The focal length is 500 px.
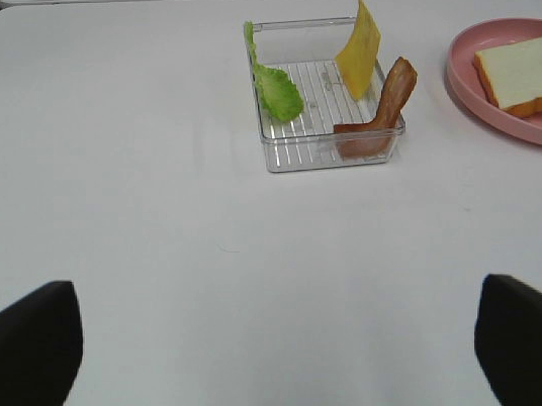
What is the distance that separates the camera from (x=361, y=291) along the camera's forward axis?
0.399 meters

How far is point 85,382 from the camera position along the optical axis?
1.164 ft

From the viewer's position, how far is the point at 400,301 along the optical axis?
0.394 m

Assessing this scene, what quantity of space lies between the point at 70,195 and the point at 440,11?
519 mm

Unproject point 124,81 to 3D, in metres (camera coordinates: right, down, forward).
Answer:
(-0.165, -0.138, 0.563)

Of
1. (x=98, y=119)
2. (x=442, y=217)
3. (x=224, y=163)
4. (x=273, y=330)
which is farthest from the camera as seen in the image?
(x=98, y=119)

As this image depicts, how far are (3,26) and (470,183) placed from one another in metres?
0.583

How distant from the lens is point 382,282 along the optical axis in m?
0.404

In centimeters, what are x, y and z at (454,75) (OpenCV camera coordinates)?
(19.9, -13.9, 53.7)

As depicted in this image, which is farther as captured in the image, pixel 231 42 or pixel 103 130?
pixel 231 42

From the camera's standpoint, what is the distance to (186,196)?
1.507ft

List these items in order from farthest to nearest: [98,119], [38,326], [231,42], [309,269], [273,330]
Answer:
[231,42]
[98,119]
[309,269]
[273,330]
[38,326]

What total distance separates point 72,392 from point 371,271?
9.34 inches

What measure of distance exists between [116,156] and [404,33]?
38.8 centimetres

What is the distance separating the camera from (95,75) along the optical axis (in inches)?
22.40

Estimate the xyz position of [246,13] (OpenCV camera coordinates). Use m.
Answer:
(-0.033, -0.251, 0.654)

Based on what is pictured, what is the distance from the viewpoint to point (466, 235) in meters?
0.434

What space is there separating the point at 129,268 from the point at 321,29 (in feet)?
1.116

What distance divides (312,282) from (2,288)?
0.798 ft

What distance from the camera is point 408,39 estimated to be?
619 mm

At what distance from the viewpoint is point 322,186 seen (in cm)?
46.8

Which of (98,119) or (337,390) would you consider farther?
(98,119)

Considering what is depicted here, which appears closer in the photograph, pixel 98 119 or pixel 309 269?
pixel 309 269
